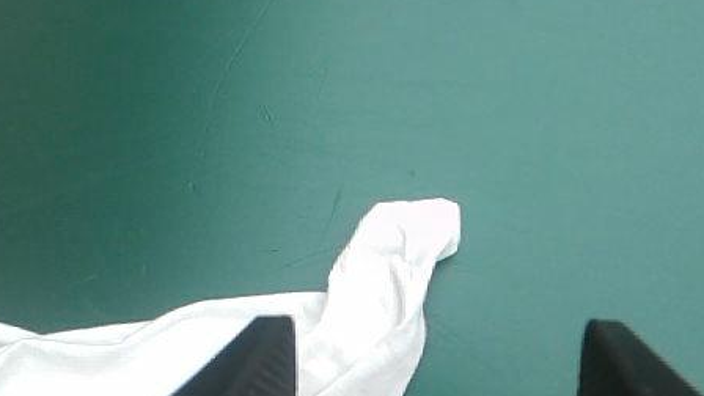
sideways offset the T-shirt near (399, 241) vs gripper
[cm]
Best guess: 1.6 cm to the left.
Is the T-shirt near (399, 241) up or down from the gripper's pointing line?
It's down in the gripper's frame.
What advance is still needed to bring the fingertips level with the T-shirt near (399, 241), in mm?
I'd say 215 mm.
